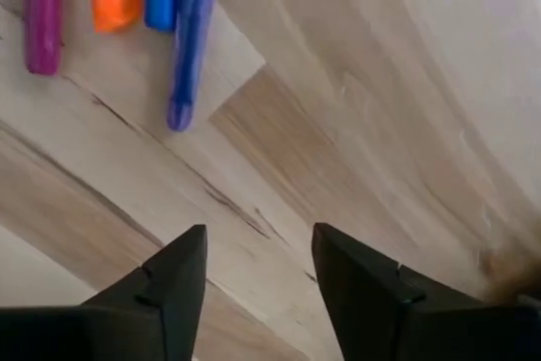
If only the right half of the picture were blacked out, would the orange marker at column 113, row 20 be mostly blacked out too? Answer: no
Should the gripper head left in the camera's view if it wants to get sideways closer to the orange marker at column 113, row 20? Answer: yes
During a right-to-left gripper sweep in the camera's view, is the purple marker at column 44, row 45 reached after or before the gripper's present spot? Answer: after
The purple marker at column 44, row 45 should sit in the middle of the final image. Adding canvas is not allowed, only trimming: which side, right or left? Answer: right
